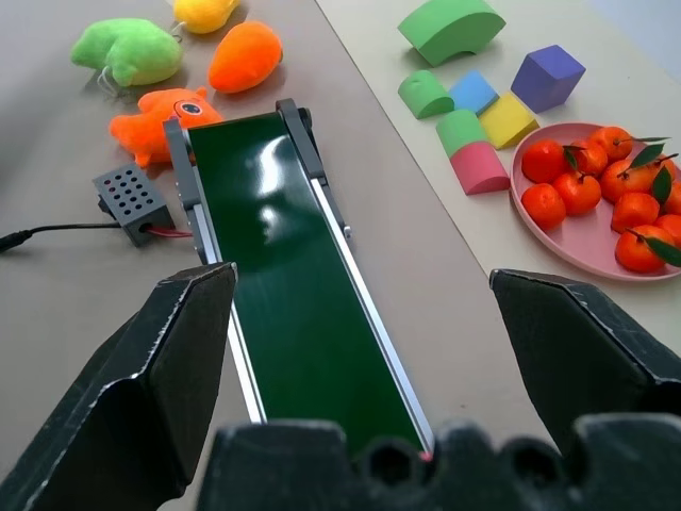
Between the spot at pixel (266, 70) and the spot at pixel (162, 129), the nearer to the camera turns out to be the spot at pixel (162, 129).
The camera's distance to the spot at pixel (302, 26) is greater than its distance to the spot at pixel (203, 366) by 18.1 inches.
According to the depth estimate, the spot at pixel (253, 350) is 9.5 inches from the camera.
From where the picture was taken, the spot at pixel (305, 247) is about 11.2 inches away.
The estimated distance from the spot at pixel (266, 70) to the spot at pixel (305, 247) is 10.0 inches.
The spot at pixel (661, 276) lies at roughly 13.5 inches from the camera.
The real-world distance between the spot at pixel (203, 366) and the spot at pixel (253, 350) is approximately 6.6 inches.
